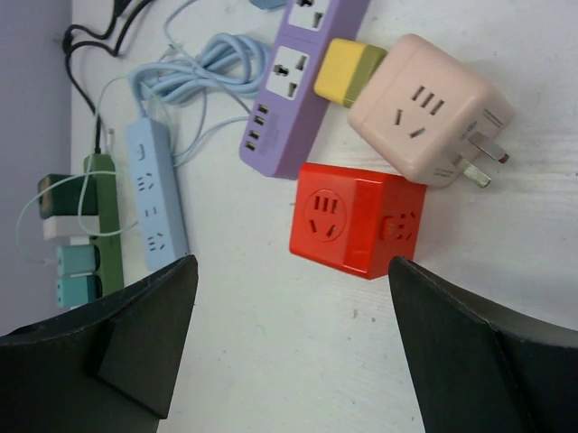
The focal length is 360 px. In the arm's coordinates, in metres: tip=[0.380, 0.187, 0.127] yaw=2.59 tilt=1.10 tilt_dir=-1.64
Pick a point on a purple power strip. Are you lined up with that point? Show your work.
Purple power strip: at (302, 86)
Going straight down, the gripper lands at: (363, 258)
Offset right in the image ≈ -0.063 m
Offset up in the image ≈ 0.119 m
Image right, in the arm's axes = (cos(yaw), sin(yaw)) = (cos(2.59), sin(2.59)) = (-0.852, 0.524)
Image up, in the arm's axes = (-sin(yaw), cos(yaw)) = (-0.524, -0.852)
Move = offset right × image right + offset up × image up = -0.063 × (-0.852, 0.524) + 0.119 × (-0.524, -0.852) = (-0.009, -0.134) m
New position = tip + move = (0.380, 0.187) + (-0.009, -0.134) = (0.371, 0.053) m
Distance to move = √((-0.009)² + (-0.134)²) = 0.134 m
Lined up (within 0.02 m)? 0.134 ≥ 0.02, so no
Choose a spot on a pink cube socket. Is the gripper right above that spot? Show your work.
Pink cube socket: at (429, 108)
Going straight down, the gripper lands at: (363, 258)
Offset right in the image ≈ 0.037 m
Offset up in the image ≈ 0.073 m
Image right, in the arm's axes = (cos(yaw), sin(yaw)) = (cos(2.59), sin(2.59)) = (-0.852, 0.524)
Image up, in the arm's axes = (-sin(yaw), cos(yaw)) = (-0.524, -0.852)
Move = offset right × image right + offset up × image up = 0.037 × (-0.852, 0.524) + 0.073 × (-0.524, -0.852) = (-0.070, -0.043) m
New position = tip + move = (0.380, 0.187) + (-0.070, -0.043) = (0.310, 0.144) m
Distance to move = √((-0.070)² + (-0.043)²) = 0.082 m
Lined up (within 0.02 m)? 0.082 ≥ 0.02, so no
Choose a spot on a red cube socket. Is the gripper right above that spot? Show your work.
Red cube socket: at (357, 219)
Going straight down, the gripper lands at: (363, 258)
Offset right in the image ≈ -0.004 m
Offset up in the image ≈ 0.021 m
Image right, in the arm's axes = (cos(yaw), sin(yaw)) = (cos(2.59), sin(2.59)) = (-0.852, 0.524)
Image up, in the arm's axes = (-sin(yaw), cos(yaw)) = (-0.524, -0.852)
Move = offset right × image right + offset up × image up = -0.004 × (-0.852, 0.524) + 0.021 × (-0.524, -0.852) = (-0.008, -0.020) m
New position = tip + move = (0.380, 0.187) + (-0.008, -0.020) = (0.372, 0.167) m
Distance to move = √((-0.008)² + (-0.020)²) = 0.022 m
Lined up (within 0.02 m)? 0.022 ≥ 0.02, so no
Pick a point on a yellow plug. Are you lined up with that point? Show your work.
Yellow plug: at (348, 73)
Going straight down, the gripper lands at: (363, 258)
Offset right in the image ≈ -0.027 m
Offset up in the image ≈ 0.118 m
Image right, in the arm's axes = (cos(yaw), sin(yaw)) = (cos(2.59), sin(2.59)) = (-0.852, 0.524)
Image up, in the arm's axes = (-sin(yaw), cos(yaw)) = (-0.524, -0.852)
Move = offset right × image right + offset up × image up = -0.027 × (-0.852, 0.524) + 0.118 × (-0.524, -0.852) = (-0.039, -0.115) m
New position = tip + move = (0.380, 0.187) + (-0.039, -0.115) = (0.341, 0.072) m
Distance to move = √((-0.039)² + (-0.115)²) = 0.121 m
Lined up (within 0.02 m)? 0.121 ≥ 0.02, so no
